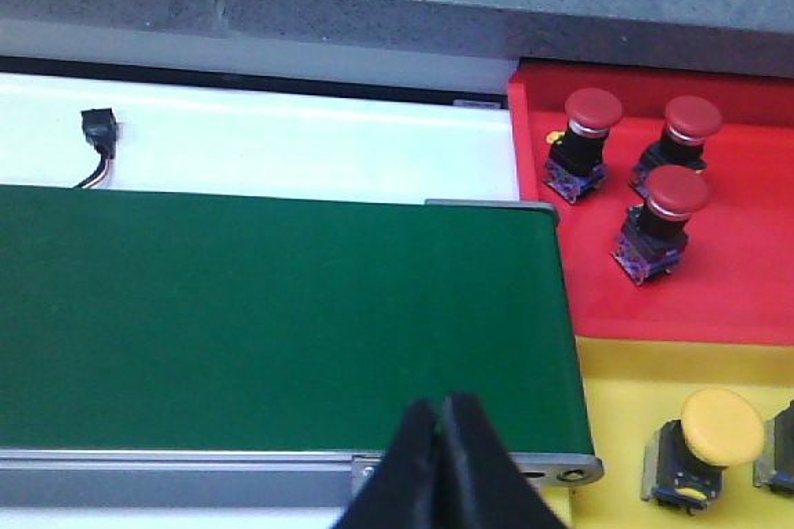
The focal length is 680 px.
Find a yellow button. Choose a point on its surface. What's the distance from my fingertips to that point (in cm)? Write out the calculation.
Where the fingertips would meet: at (455, 451), depth ≈ 11.7 cm
Yellow button: at (722, 426), depth ≈ 31.1 cm
Forward = object depth - fingertip depth = 31.1 - 11.7 = 19.4 cm
Right of the fingertips ≈ 12.6 cm
Down from the fingertips ≈ 4.1 cm
Straight-line distance = √(forward² + right² + down²) = √(19.4² + 12.6² + 4.1²) = 23.5 cm
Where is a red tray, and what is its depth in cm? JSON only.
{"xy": [780, 267], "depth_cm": 47.3}
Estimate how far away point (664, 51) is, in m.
0.504
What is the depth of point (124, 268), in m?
0.346
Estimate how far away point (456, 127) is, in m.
0.541
